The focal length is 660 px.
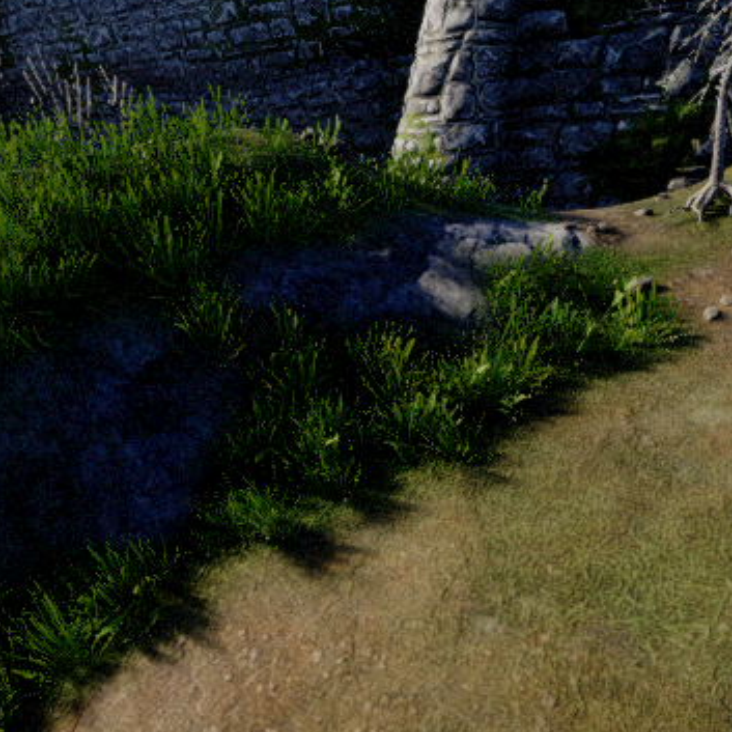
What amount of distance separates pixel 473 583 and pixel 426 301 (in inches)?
159

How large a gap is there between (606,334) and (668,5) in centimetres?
860

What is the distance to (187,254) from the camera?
7.75 meters

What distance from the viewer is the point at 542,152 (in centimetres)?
1429

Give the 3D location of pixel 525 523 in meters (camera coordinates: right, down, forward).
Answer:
(1.40, 1.43, 5.88)

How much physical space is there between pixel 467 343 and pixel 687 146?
27.1 ft

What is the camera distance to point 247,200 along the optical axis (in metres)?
8.47

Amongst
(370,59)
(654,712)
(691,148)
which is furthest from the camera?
(370,59)

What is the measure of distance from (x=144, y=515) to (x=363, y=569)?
2.30 meters

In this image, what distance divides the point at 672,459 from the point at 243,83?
18856 mm

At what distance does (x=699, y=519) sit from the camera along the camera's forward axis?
5.60 m

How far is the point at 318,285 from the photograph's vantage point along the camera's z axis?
8.27 metres

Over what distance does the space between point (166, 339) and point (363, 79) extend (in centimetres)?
1410

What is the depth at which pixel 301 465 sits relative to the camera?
6.92 m

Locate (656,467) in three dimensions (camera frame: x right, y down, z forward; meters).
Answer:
(2.64, 0.97, 6.22)

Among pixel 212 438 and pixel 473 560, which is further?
pixel 212 438

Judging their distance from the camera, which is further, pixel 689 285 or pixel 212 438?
pixel 689 285

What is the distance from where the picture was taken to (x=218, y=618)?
5489mm

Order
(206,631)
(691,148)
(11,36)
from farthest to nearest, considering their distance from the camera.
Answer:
(11,36) → (691,148) → (206,631)

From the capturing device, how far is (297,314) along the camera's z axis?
802cm

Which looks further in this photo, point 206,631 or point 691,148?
point 691,148

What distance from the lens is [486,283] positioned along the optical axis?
8.97 meters

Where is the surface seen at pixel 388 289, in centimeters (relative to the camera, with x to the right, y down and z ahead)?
(25, -91, 846)
